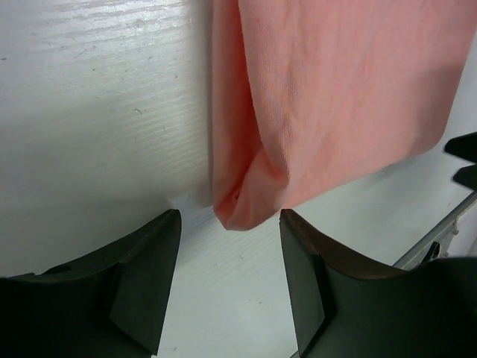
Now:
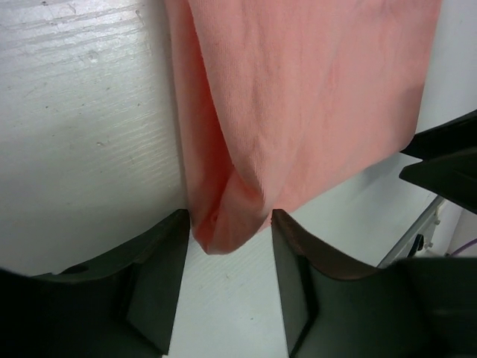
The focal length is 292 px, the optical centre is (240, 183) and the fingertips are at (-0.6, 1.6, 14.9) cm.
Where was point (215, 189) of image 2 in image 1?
[239, 167]
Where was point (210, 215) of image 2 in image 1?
[232, 194]
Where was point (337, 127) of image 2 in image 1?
[362, 119]
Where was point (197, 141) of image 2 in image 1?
[228, 117]
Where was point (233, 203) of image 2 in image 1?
[256, 182]
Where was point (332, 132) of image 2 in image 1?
[356, 123]
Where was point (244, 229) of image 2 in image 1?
[265, 207]
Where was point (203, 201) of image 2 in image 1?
[228, 177]
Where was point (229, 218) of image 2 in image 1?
[251, 196]
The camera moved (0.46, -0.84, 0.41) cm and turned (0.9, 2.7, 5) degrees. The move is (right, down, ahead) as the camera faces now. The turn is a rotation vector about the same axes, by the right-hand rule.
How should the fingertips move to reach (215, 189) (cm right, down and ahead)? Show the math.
Match in image 1: (239, 167)
Lens distortion: small
Corrected for the turn = (239, 167) rotated by (-0.9, -2.7, -5) degrees = (224, 172)
Shift in y = 172 - 189 = -17 px
Pixels from centre = 172 - 183 = -11 px
Depth = (focal length * move down - pixels from centre * move ahead) / shift = (292 * (-0.84) - (-11) * 0.41) / (-17) = (-245.28 - (-4.51)) / (-17) = -240.77 / (-17) = 14.2 cm
Right of the camera = (x - centre x) * depth / focal length = (215 - 240) * 14.2 / 292 = -1.2 cm
Down from the camera = (y - centre y) * depth / focal length = (189 - 183) * 14.2 / 292 = 0.3 cm
Offset = (right, down, depth) - fingertips = (-1.2, 0.3, 14.2) - (-0.6, 1.6, 14.9) = (-0.6, -1.3, -0.7) cm
Would closing now pinch that exact spot? maybe
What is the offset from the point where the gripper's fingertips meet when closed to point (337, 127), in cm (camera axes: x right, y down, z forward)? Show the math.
Match in image 1: (362, 119)
Lens distortion: small
Corrected for the turn = (362, 119) rotated by (-0.9, -2.7, -5) degrees = (340, 115)
Shift in y = 115 - 127 = -12 px
Pixels from centre = 115 - 183 = -68 px
Depth = (focal length * move down - pixels from centre * move ahead) / shift = (292 * (-0.84) - (-68) * 0.41) / (-12) = (-245.28 - (-27.88)) / (-12) = -217.4 / (-12) = 18.1 cm
Right of the camera = (x - centre x) * depth / focal length = (337 - 240) * 18.1 / 292 = 6.0 cm
Down from the camera = (y - centre y) * depth / focal length = (127 - 183) * 18.1 / 292 = -3.5 cm
Offset = (right, down, depth) - fingertips = (6.0, -3.5, 18.1) - (-0.6, 1.6, 14.9) = (6.6, -5.1, 3.2) cm
Would closing now pinch that exact spot? no
